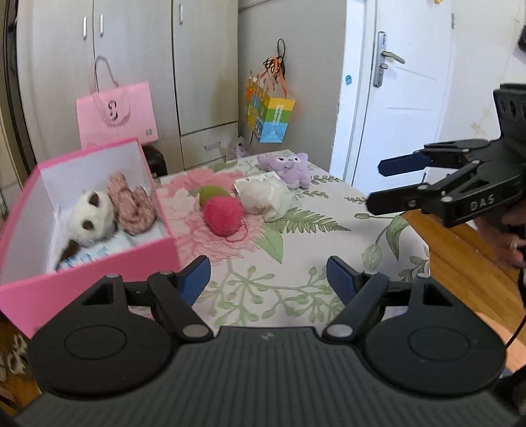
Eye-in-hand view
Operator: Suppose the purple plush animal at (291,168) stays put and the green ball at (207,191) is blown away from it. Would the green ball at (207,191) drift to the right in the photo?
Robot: No.
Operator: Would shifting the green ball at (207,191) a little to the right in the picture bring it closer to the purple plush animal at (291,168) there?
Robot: Yes.
